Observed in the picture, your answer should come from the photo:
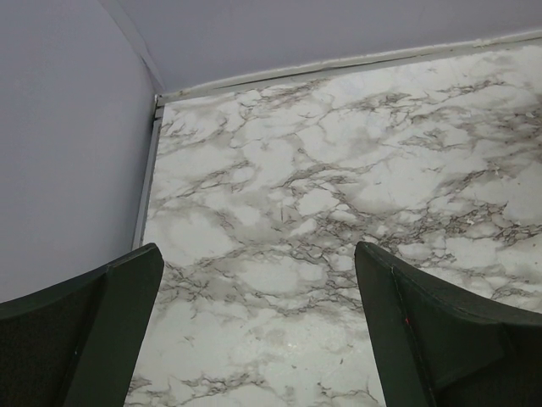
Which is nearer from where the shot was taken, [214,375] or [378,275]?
[378,275]

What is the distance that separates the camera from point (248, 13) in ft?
1.755

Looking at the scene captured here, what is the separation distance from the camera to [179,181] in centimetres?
54.1

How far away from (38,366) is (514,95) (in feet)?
2.093

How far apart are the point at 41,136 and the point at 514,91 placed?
0.658m

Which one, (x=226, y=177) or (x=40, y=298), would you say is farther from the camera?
(x=226, y=177)

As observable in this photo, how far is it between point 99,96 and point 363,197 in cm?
41.1

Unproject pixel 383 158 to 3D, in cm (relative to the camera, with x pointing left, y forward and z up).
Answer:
(-16.3, 49.4, 7.4)

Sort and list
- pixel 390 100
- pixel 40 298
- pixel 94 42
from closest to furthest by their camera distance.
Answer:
pixel 40 298, pixel 94 42, pixel 390 100

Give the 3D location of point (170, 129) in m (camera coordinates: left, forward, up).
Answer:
(0.187, 0.599, 0.142)

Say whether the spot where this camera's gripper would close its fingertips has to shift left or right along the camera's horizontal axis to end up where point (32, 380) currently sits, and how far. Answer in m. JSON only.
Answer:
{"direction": "left", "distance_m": 0.043}

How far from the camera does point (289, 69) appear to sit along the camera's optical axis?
0.618 m

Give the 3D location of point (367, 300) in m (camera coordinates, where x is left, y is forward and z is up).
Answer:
(-0.037, 0.133, -0.037)

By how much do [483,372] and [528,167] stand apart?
1.644 ft

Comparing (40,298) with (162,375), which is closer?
(40,298)

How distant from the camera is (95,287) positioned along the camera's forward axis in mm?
93

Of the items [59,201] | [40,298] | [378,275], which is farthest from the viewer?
[59,201]

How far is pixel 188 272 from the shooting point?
0.463 m

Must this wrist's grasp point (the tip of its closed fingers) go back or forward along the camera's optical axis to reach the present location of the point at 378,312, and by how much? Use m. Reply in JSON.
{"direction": "back", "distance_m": 0.031}

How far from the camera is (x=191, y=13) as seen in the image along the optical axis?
533 mm

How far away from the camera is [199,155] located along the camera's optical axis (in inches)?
21.97

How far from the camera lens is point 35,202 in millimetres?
359

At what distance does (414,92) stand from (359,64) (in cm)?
11.9

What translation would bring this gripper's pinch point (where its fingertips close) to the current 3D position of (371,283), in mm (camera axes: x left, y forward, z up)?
(-45, -22, -11)

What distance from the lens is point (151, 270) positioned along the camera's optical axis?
13.5 cm

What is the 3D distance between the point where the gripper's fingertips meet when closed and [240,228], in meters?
0.335

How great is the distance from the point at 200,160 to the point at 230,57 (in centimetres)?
20.9
